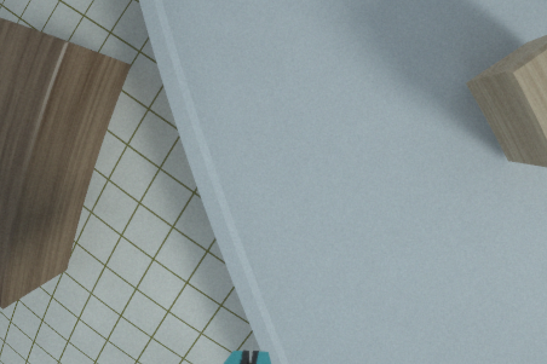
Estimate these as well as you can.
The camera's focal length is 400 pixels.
TCP correction for the block at (x=543, y=99): right: 85mm; up: 70mm
Camera frame vertical offset sign from the gripper's centerline for the block at (x=11, y=152): up
left or right from the jaws to the block at (x=11, y=152): left
fingertips to the block at (x=543, y=99) along approach axis: 12mm
